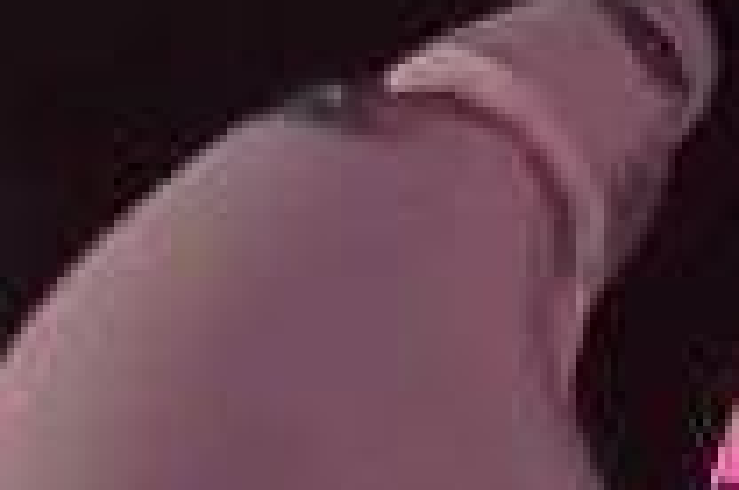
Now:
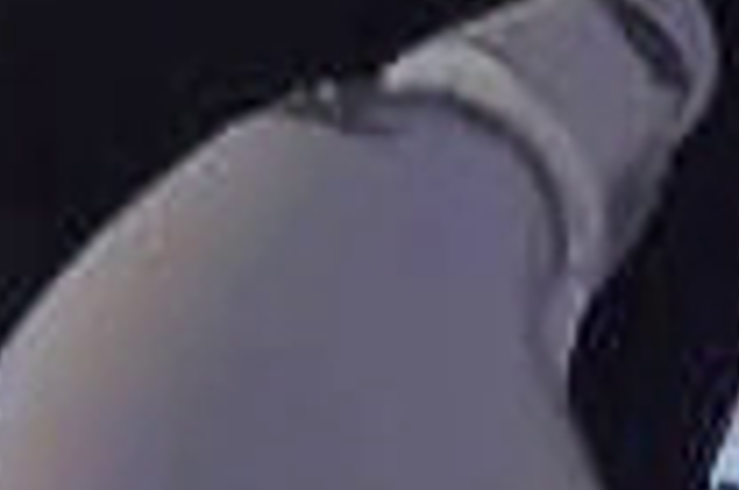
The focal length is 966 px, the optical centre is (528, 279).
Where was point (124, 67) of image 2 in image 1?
[129, 3]
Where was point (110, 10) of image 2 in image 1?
out of view
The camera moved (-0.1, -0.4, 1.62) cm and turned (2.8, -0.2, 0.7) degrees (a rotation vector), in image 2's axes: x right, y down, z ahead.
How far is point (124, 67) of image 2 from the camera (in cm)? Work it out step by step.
In image 1: (129, 3)
Lens distortion: too large to triangulate
Depth by eye ≈ 66.8 cm
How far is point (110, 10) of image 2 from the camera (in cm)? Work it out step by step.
In image 1: out of view, so can't triangulate
Depth by eye ≈ 69.2 cm
